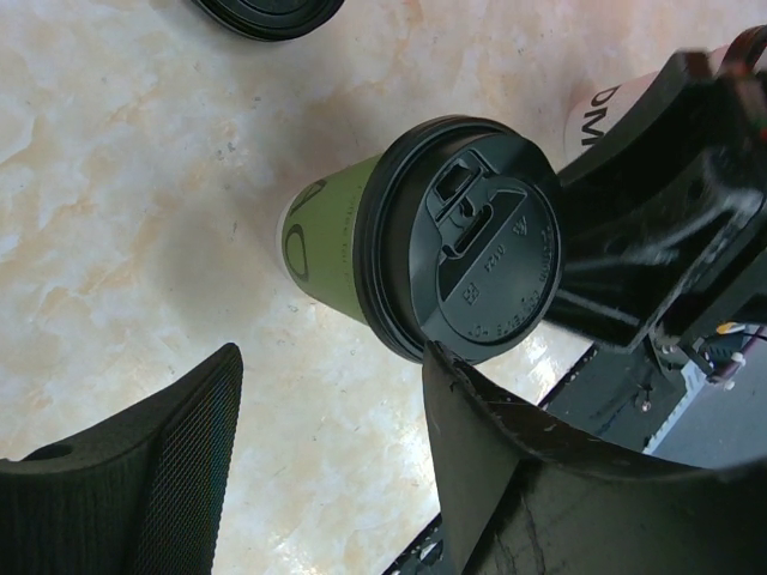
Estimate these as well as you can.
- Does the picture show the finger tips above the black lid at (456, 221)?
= no
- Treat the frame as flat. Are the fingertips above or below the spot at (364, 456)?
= above
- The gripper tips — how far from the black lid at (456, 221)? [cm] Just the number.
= 6.4
